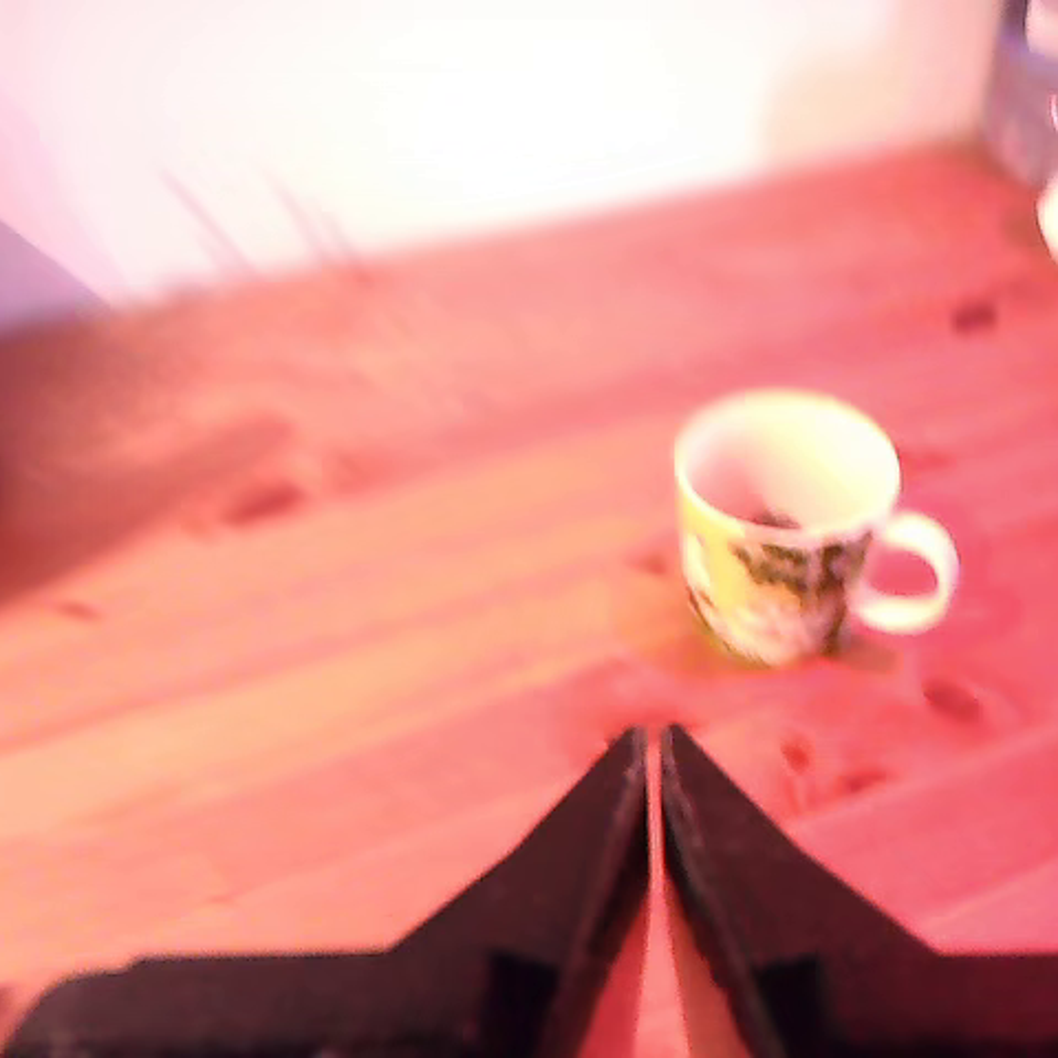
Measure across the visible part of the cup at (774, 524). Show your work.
Actual size ≈ 8.0 cm
Opposite edges: (681, 547), (897, 496)
Apparent size = sqrt((897 - 681)^2 + (547 - 496)^2) = 222 px
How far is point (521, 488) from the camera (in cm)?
48.7
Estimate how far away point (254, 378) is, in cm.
56.3
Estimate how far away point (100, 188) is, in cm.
58.0
